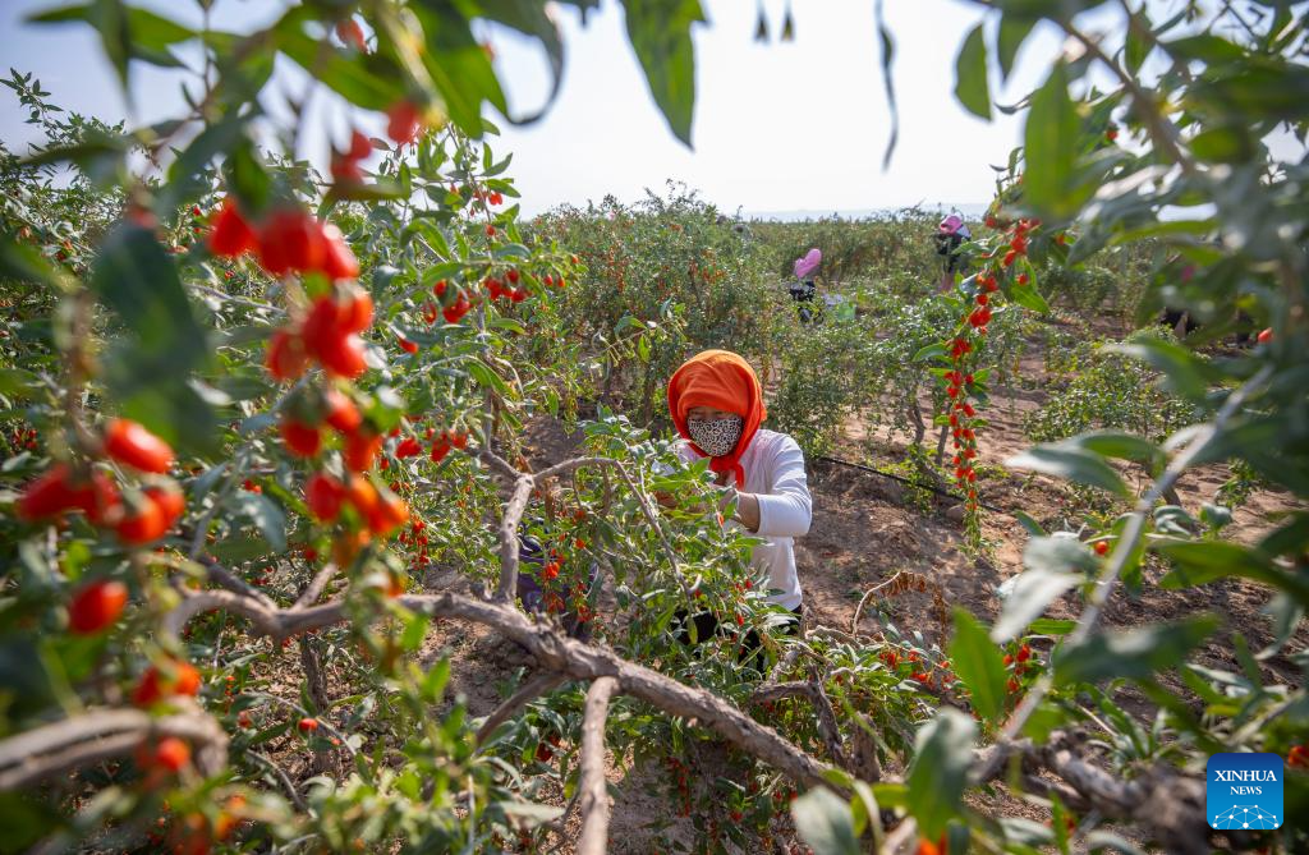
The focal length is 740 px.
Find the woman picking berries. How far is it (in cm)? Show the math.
Location: (744, 464)
Opposite edges: (704, 352), (797, 626)
Span in the image = √((797 - 704)² + (626 - 352)²) = 289 px
Physical span ≈ 78.8 cm
Depth = focal length × physical span / span in the image = 740 × 78.8 / 289 = 201.8 cm
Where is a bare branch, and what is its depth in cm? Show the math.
Location: (551, 658)
Opposite edges: (184, 601), (823, 763)
Span in the image = √((823 - 184)² + (763 - 601)²) = 659 px
Physical span ≈ 82.0 cm
Depth = focal length × physical span / span in the image = 740 × 82.0 / 659 = 92.1 cm
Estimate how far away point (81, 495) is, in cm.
59.4
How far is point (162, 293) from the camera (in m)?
0.554
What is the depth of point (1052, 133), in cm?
63.7
